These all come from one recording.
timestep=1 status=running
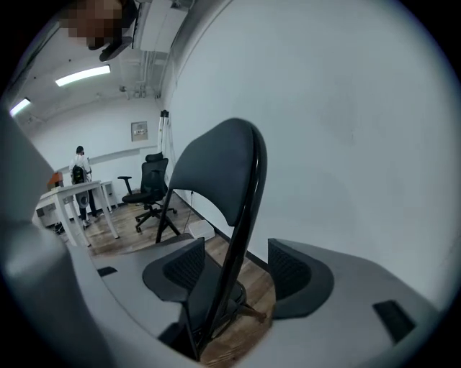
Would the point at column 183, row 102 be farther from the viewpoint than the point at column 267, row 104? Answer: yes
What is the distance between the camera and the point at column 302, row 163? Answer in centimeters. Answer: Measured from the camera, the point at column 302, row 163 is 36.9 cm away.
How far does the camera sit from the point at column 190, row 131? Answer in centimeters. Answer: The camera is separated from the point at column 190, row 131 by 106.0 cm.
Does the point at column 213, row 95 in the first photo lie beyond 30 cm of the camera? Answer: yes
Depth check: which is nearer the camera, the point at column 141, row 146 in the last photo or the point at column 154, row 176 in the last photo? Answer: Comparing the point at column 141, row 146 in the last photo with the point at column 154, row 176 in the last photo, the nearer to the camera is the point at column 154, row 176 in the last photo.
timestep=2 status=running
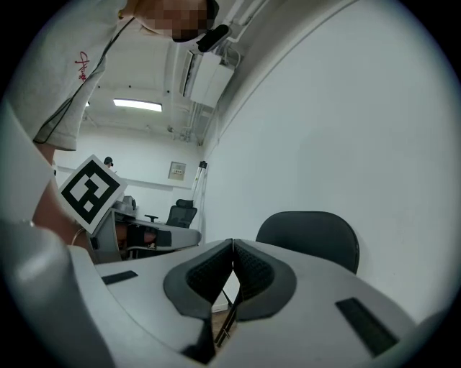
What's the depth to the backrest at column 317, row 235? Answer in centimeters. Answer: The range from the camera to the backrest at column 317, row 235 is 29.6 cm.
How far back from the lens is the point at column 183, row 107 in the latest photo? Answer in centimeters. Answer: The point at column 183, row 107 in the latest photo appears at a camera distance of 220.7 cm.
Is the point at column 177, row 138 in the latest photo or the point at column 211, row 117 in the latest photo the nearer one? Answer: The nearer to the camera, of the point at column 177, row 138 in the latest photo and the point at column 211, row 117 in the latest photo, is the point at column 211, row 117 in the latest photo.
